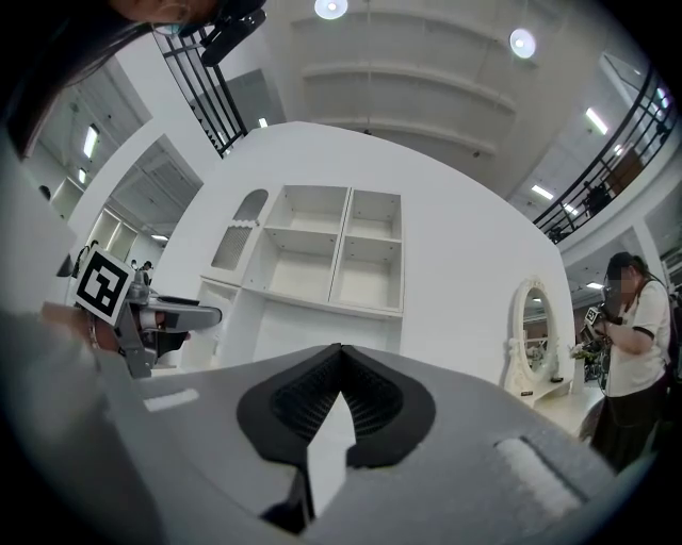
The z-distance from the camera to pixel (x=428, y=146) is 328.9 centimetres.
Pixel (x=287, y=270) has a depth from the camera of 90.3 centimetres.
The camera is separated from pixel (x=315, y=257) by 92.4 centimetres.
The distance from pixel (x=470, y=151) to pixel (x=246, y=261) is 559.9 centimetres.
